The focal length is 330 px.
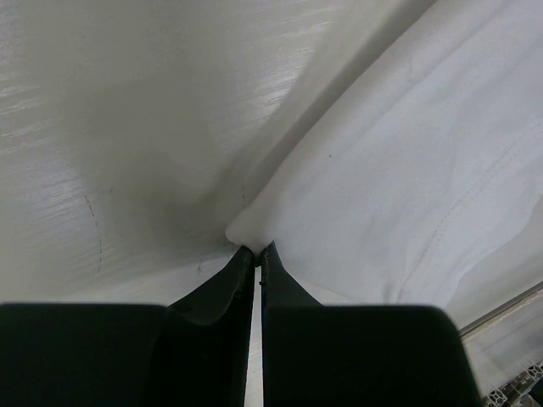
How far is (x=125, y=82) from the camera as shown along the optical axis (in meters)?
0.092

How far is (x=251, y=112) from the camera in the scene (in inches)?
4.45

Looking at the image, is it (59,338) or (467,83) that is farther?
(467,83)

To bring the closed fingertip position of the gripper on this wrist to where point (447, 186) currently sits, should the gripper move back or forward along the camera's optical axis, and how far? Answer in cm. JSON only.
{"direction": "forward", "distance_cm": 3.6}

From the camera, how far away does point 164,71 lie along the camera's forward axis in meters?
0.095

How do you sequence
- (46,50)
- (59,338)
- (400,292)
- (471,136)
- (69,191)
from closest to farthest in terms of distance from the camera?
(59,338), (46,50), (69,191), (471,136), (400,292)

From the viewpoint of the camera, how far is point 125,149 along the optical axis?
0.103m

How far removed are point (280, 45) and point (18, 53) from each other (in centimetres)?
7.0

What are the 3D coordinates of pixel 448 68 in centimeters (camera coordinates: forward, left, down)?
(13.5, -7.2, -5.6)

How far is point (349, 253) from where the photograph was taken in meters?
0.184

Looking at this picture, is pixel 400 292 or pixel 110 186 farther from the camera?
pixel 400 292

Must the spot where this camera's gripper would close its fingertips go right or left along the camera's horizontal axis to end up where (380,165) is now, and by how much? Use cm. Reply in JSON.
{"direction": "right", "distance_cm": 5.6}

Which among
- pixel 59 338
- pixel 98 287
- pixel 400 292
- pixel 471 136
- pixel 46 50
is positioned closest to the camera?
pixel 59 338

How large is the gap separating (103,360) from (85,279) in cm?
11.0

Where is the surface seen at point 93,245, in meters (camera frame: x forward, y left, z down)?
(0.118, 0.063, 0.014)

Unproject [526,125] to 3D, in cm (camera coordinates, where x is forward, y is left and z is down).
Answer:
(18.1, -14.0, -4.5)

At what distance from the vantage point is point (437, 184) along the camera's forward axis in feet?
0.593

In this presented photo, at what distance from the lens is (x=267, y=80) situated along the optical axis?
10.9 centimetres

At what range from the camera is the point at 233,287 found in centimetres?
9.0

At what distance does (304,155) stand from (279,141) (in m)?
0.012

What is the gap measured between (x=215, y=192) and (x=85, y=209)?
0.044m

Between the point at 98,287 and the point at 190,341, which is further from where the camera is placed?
the point at 98,287

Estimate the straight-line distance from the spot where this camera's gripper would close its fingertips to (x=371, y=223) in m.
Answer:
0.064

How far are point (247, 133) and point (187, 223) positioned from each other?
0.138 feet

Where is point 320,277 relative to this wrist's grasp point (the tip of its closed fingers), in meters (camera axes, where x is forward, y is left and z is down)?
(0.037, -0.033, 0.023)

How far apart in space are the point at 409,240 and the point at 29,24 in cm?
19.9

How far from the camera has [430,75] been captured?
133 mm
